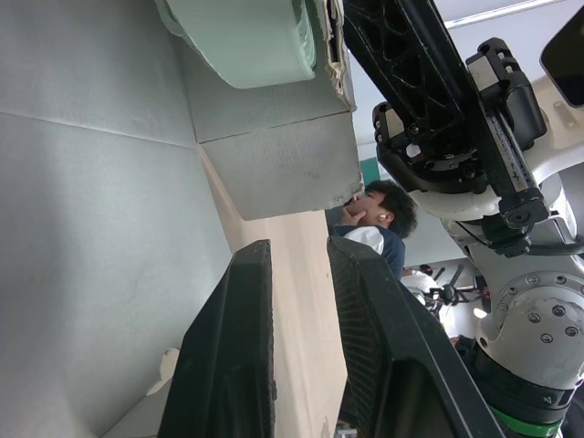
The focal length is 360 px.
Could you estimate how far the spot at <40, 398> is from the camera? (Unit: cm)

7.6 cm

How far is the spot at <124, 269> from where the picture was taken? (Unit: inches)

4.2 in

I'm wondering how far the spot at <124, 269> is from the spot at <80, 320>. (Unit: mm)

20 mm

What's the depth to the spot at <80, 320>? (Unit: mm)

88 mm

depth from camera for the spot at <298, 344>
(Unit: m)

0.278 m

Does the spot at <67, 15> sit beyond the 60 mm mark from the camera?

Yes

